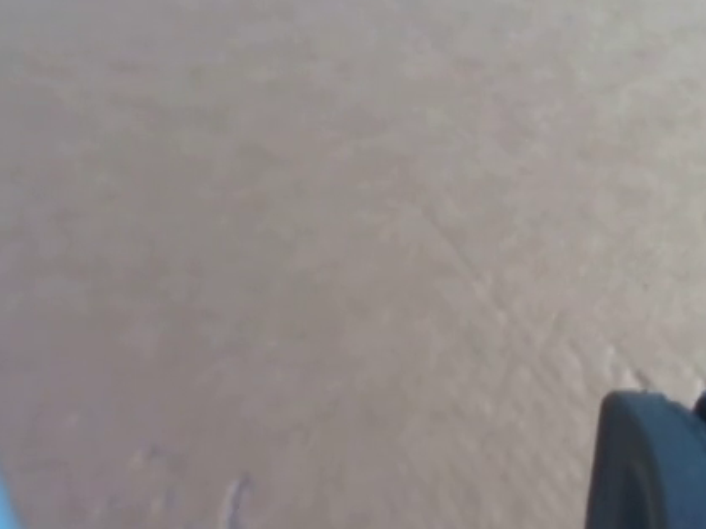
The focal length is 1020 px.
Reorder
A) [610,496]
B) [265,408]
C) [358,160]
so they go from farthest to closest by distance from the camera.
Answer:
1. [358,160]
2. [265,408]
3. [610,496]

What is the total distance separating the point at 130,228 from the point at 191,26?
0.235 ft

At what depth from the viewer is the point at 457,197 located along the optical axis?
25.8 cm

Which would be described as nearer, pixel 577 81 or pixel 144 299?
pixel 144 299

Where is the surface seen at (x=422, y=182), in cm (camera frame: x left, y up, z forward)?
(-1.7, 2.1, 26.0)

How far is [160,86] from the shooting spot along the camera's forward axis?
10.74 inches

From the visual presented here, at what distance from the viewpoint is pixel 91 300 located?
234mm

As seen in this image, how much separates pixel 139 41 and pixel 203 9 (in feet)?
0.07

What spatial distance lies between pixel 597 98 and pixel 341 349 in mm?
104

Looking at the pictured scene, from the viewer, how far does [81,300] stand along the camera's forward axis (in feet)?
0.77

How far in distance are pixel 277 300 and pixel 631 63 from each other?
12.3 cm

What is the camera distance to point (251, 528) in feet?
0.68

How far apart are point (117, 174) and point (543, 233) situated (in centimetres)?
10.7

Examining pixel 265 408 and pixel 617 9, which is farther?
pixel 617 9

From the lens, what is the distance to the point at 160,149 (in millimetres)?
261

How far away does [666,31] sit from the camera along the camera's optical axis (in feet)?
0.96

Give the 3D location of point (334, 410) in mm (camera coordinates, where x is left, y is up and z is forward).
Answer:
(4, -32, 223)

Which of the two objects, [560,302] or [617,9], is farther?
[617,9]

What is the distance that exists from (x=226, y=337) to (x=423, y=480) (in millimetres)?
54

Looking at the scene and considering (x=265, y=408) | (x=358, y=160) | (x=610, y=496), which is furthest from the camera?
(x=358, y=160)

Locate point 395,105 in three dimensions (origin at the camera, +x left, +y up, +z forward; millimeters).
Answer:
(-11, 43, 274)

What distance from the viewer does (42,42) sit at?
279 millimetres

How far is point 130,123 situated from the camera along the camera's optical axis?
26.5 centimetres
